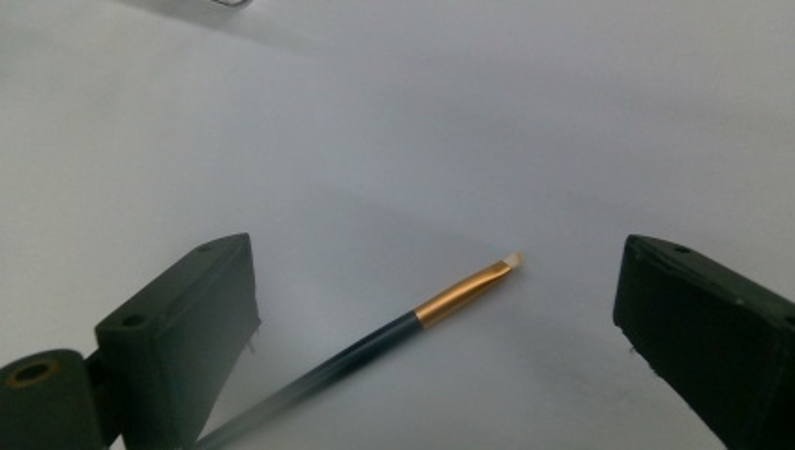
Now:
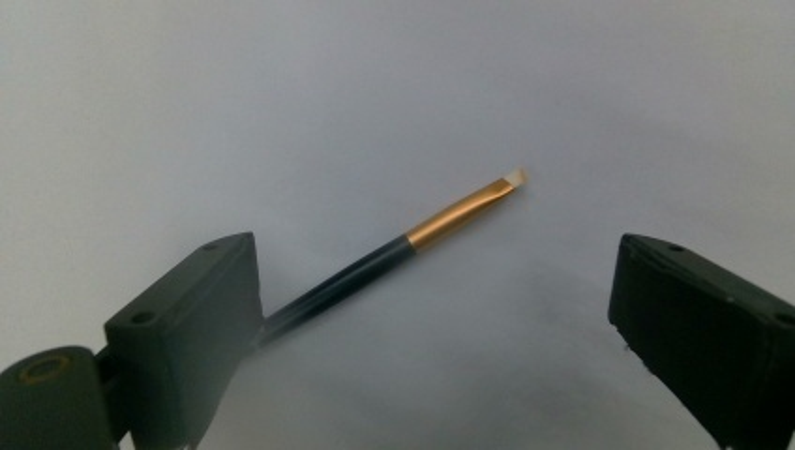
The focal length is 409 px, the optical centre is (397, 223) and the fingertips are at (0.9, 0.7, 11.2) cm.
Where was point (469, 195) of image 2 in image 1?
[471, 276]
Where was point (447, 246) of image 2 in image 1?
[452, 323]
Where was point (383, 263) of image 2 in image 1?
[391, 337]
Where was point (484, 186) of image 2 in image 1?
[484, 268]
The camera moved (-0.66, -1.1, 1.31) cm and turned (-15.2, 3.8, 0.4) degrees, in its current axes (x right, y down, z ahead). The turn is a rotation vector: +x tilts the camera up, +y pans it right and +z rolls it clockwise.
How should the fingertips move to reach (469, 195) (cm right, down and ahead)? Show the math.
Same point in image 1: (471, 276)
Lens distortion: small
Without the rotation = (471, 276) rotated by (15.2, -3.8, -0.4) degrees = (443, 166)
Disparity in y = 166 − 195 = -29 px
Pixels from centre = 166 − 223 = -57 px
Depth = (focal length × move down − pixels from centre × move ahead) ÷ disparity = (409 × (-1.1) − (-57) × 1.31) ÷ (-29) = (-449.9 − (-74.67)) ÷ (-29) = -375.23 ÷ (-29) = 12.9 cm
Right of the camera = (x − centre x) × depth ÷ focal length = (469 − 397) × 12.9 ÷ 409 = 2.3 cm
Down from the camera = (y − centre y) × depth ÷ focal length = (195 − 223) × 12.9 ÷ 409 = -0.9 cm
From the fingertips = (right, down, depth) − fingertips = (2.3, -0.9, 12.9) − (0.9, 0.7, 11.2) = (1.4, -1.6, 1.7) cm
If I closed now, would that point be between the fingertips? no
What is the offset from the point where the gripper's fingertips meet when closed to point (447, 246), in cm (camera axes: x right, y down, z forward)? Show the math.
Same point in image 1: (452, 323)
Lens distortion: small
Without the rotation = (452, 323) rotated by (15.2, -3.8, -0.4) degrees = (424, 212)
Disparity in y = 212 − 246 = -34 px
Pixels from centre = 212 − 223 = -11 px
Depth = (focal length × move down − pixels from centre × move ahead) ÷ disparity = (409 × (-1.1) − (-11) × 1.31) ÷ (-34) = (-449.9 − (-14.41)) ÷ (-34) = -435.49 ÷ (-34) = 12.8 cm
Right of the camera = (x − centre x) × depth ÷ focal length = (447 − 397) × 12.8 ÷ 409 = 1.6 cm
Down from the camera = (y − centre y) × depth ÷ focal length = (246 − 223) × 12.8 ÷ 409 = 0.7 cm
From the fingertips = (right, down, depth) − fingertips = (1.6, 0.7, 12.8) − (0.9, 0.7, 11.2) = (0.7, 0.0, 1.6) cm
If I closed now, would that point be between the fingertips? maybe
